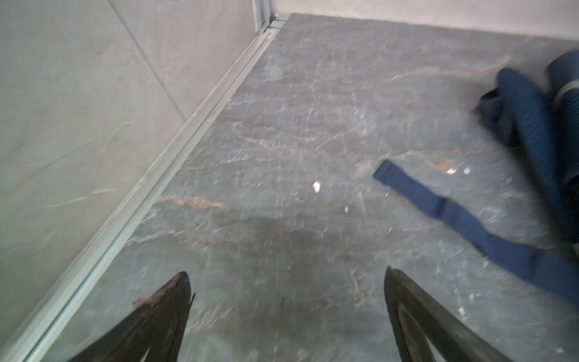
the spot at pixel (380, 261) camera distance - 16.0 centimeters
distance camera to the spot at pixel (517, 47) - 29.2 centimeters
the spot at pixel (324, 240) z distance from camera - 17.2 centimeters
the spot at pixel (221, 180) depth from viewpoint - 21.4 centimeters
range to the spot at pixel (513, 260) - 15.1 centimeters
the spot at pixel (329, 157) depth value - 21.7 centimeters
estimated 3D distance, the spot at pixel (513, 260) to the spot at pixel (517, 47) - 31.7 centimeters
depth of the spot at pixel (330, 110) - 25.5 centimeters
